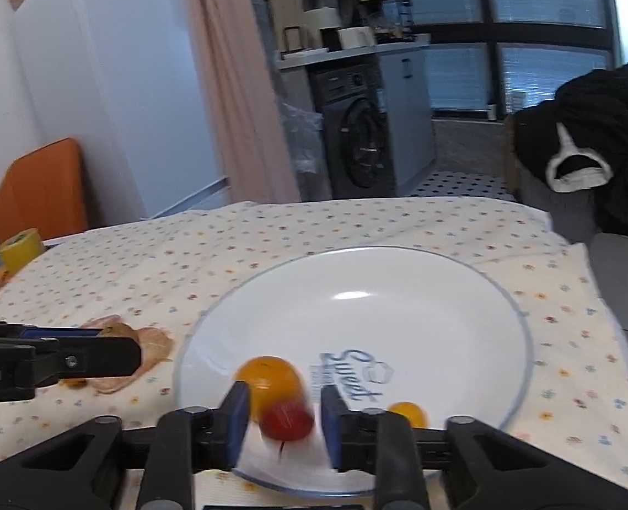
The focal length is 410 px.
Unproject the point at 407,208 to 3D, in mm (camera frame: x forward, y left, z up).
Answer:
(476, -110, 55)

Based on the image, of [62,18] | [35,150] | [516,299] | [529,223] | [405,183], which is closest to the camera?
[516,299]

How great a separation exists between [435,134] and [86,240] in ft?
8.30

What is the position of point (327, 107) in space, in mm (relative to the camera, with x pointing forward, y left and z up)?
(1678, -65, 628)

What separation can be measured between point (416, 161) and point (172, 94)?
1743mm

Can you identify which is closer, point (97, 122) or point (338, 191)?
point (97, 122)

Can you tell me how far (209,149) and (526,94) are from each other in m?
2.12

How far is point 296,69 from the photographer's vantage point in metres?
1.54

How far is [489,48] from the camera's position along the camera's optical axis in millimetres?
2258

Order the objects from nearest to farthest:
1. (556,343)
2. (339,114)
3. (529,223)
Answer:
(556,343)
(529,223)
(339,114)

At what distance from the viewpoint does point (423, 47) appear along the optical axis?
2.40 metres

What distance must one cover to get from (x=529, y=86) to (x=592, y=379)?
2.65 meters

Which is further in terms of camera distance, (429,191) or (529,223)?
(429,191)

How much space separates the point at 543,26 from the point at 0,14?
9.028ft

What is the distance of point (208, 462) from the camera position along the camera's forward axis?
0.283ft

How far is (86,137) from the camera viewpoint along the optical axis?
106.6cm

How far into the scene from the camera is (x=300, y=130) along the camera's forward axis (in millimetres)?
1532

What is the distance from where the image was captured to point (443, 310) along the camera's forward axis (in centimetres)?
27.2

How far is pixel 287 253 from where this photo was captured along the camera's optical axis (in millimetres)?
426

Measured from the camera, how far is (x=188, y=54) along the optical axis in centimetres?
111.6

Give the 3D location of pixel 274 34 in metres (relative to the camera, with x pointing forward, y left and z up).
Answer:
(1.540, 0.146, 0.925)

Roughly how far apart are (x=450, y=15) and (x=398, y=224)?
2.58 m

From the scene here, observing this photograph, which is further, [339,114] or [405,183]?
[405,183]
